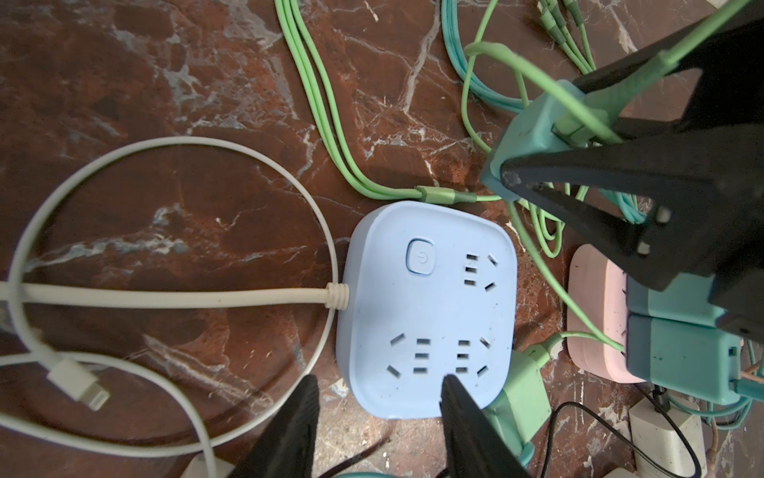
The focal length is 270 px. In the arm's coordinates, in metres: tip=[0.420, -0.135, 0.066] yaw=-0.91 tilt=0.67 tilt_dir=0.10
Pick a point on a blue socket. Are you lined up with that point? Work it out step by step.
Blue socket: at (426, 306)
Going straight down, the gripper lands at: (355, 367)
Offset right in the image ≈ 0.036 m
Offset up in the image ≈ 0.023 m
Image right, in the arm's axes = (cos(yaw), sin(yaw)) = (cos(-0.91), sin(-0.91)) = (0.614, -0.790)
Image up, in the arm's axes = (-sin(yaw), cos(yaw)) = (0.790, 0.614)
Move = offset right × image right + offset up × image up = 0.036 × (0.614, -0.790) + 0.023 × (0.790, 0.614) = (0.040, -0.014) m
New position = tip + move = (0.420, -0.135) + (0.040, -0.014) = (0.460, -0.149) m
Length of the move = √(0.040² + (-0.014)²) = 0.042 m
Lined up (within 0.02 m)? 0.042 ≥ 0.02, so no
